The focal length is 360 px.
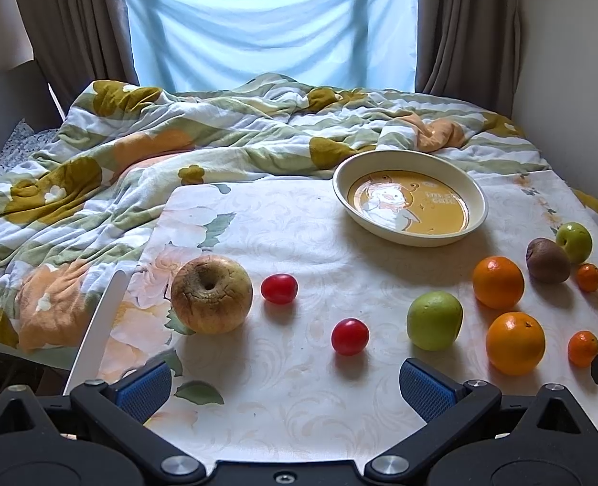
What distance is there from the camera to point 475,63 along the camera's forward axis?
4.228 ft

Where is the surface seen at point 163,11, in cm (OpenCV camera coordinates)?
(-59.3, -107.2, 128.6)

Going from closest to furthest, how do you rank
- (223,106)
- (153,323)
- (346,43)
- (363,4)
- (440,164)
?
(153,323) < (440,164) < (223,106) < (363,4) < (346,43)

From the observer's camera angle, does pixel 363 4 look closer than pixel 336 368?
No

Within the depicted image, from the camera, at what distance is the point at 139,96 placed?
0.999 metres

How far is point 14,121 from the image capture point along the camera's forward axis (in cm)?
104.2

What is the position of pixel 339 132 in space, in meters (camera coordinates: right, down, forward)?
(0.124, -0.336, 1.040)

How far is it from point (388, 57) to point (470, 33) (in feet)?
1.355

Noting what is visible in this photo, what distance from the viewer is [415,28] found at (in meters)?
1.345

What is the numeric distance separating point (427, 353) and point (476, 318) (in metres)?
0.071

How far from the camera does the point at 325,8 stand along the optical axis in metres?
1.320

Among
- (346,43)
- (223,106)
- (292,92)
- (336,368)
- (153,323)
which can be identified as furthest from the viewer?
(346,43)

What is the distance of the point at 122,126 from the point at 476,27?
1427 mm

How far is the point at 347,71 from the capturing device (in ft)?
4.959

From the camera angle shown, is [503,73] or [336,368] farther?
[503,73]

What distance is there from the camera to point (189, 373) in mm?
283

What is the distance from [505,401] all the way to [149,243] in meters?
0.406

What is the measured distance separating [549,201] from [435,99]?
0.964 m

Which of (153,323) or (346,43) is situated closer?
(153,323)

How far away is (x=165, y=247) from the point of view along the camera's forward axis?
0.406 m

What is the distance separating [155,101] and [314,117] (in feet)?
1.707

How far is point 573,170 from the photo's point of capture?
0.942 metres

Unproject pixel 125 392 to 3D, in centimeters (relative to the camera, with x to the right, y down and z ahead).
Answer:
(-5.6, 4.7, 9.8)
